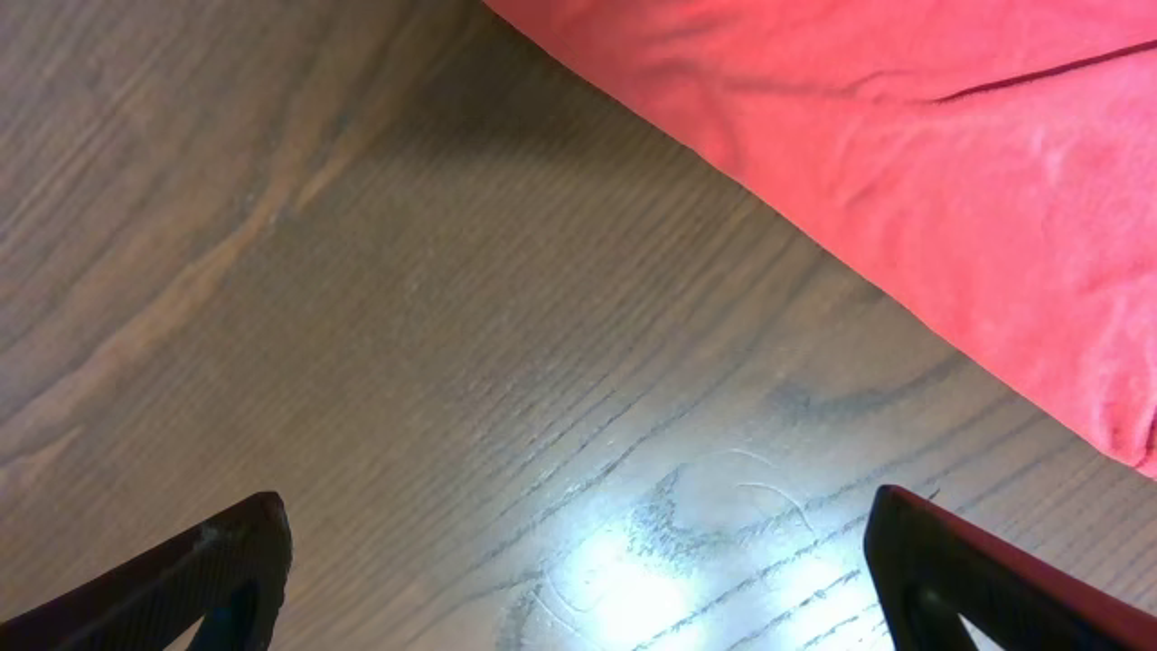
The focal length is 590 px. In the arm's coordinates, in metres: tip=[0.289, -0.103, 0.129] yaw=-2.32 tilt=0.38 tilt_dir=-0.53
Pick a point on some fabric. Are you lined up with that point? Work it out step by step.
Fabric: pixel (933, 125)
Spot straight below the gripper: (605, 391)
Gap right in the image: about 0.119 m
Gap up in the image: about 0.100 m
Image right, in the arm's axes = (cos(yaw), sin(yaw)) = (cos(-2.32), sin(-2.32)) = (-0.681, -0.732)
Image up, in the arm's axes = (-sin(yaw), cos(yaw)) = (0.732, -0.681)
Move = gap right * image right + gap up * image up = 0.119 * (-0.681, -0.732) + 0.100 * (0.732, -0.681) = (-0.008, -0.155) m
New position = tip + move = (0.289, -0.103) + (-0.008, -0.155) = (0.281, -0.258) m
Length of the move = sqrt((-0.008)^2 + (-0.155)^2) = 0.155 m
Lined up (within 0.02 m)? 0.155 >= 0.02, so no
